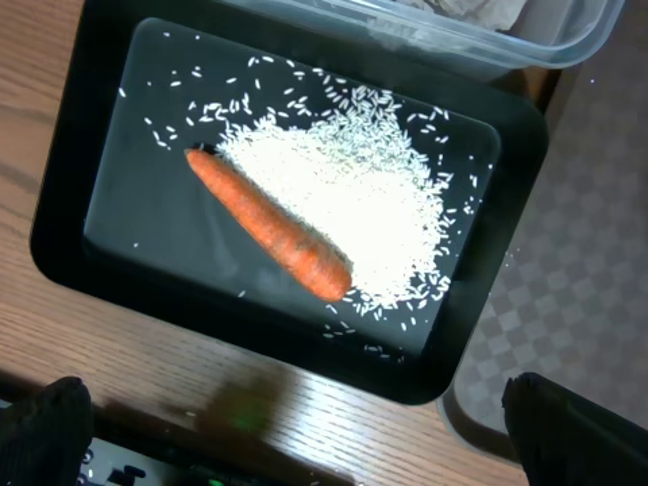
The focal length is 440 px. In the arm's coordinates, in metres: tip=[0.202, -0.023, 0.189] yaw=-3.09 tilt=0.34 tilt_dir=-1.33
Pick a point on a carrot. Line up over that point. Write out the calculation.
Carrot: pixel (299, 250)
Going straight down, the gripper lands at: (312, 266)
Error right in the image ≈ -0.008 m
Error up in the image ≈ 0.009 m
Image right, in the arm's axes = (cos(yaw), sin(yaw)) = (cos(-3.09), sin(-3.09)) = (-0.999, -0.052)
Image up, in the arm's axes = (-sin(yaw), cos(yaw)) = (0.052, -0.999)
Move = error right · image right + error up · image up = -0.008 · (-0.999, -0.052) + 0.009 · (0.052, -0.999) = (0.008, -0.009) m
Target = tip + move = (0.202, -0.023) + (0.008, -0.009) = (0.210, -0.032) m
Length of the move = √(0.008² + (-0.009)²) = 0.012 m
Lined up before the move (within 0.02 m)? 0.012 < 0.02, so yes
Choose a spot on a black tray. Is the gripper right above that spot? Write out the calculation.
Black tray: pixel (161, 277)
Going straight down, the gripper lands at: (312, 266)
Error right in the image ≈ -0.105 m
Error up in the image ≈ -0.015 m
Image right, in the arm's axes = (cos(yaw), sin(yaw)) = (cos(-3.09), sin(-3.09)) = (-0.999, -0.052)
Image up, in the arm's axes = (-sin(yaw), cos(yaw)) = (0.052, -0.999)
Move = error right · image right + error up · image up = -0.105 · (-0.999, -0.052) + (-0.015) · (0.052, -0.999) = (0.104, 0.020) m
Target = tip + move = (0.202, -0.023) + (0.104, 0.020) = (0.306, -0.003) m
Length of the move = √(0.104² + 0.020²) = 0.106 m
Lined up (within 0.02 m)? 0.106 ≥ 0.02, so no
